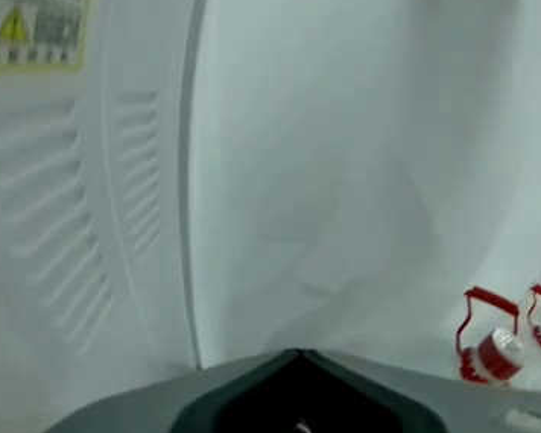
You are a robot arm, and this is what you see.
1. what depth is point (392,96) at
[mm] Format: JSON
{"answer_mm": 224}
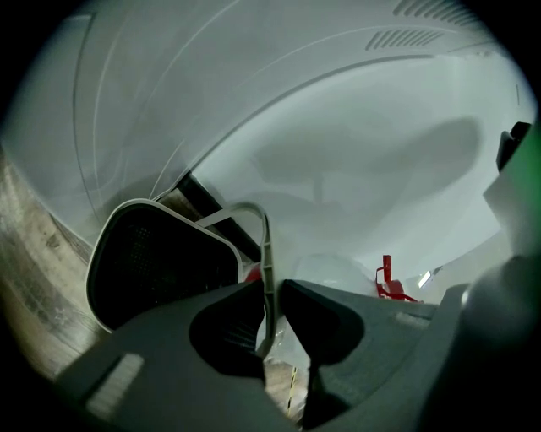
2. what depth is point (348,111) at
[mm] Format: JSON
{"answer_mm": 174}
